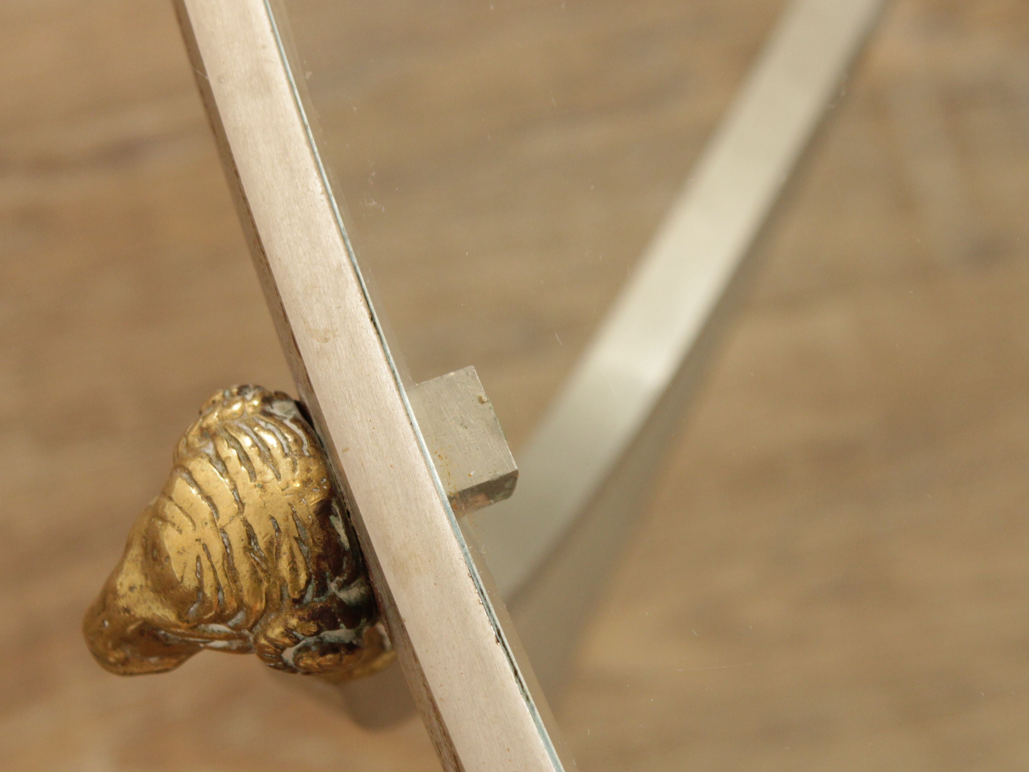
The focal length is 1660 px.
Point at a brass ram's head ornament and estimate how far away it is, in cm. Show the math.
Pixel: (242, 554)
Edge pixels: (169, 668), (297, 406)
Span in pixels = sqrt((297 - 169)^2 + (668 - 406)^2) = 292 px
True span ≈ 5.0 cm
Distance from the camera = focal length * true span / span in pixels = 1660 * 5.0 / 292 = 28.4 cm
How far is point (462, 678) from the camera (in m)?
0.254
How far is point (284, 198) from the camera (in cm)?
27.1
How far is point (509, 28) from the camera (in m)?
0.352
